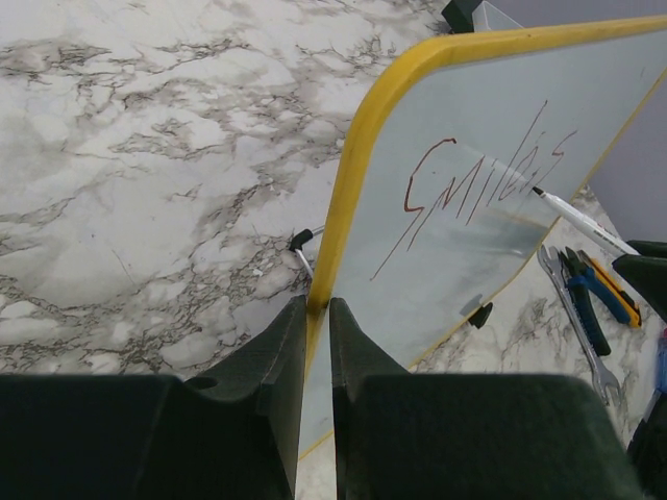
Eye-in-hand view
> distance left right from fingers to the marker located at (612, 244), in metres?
0.179 to the right
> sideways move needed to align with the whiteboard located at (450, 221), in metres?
0.059 to the right
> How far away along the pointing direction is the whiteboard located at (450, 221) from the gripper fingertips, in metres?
0.050
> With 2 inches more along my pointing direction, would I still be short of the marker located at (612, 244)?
Yes
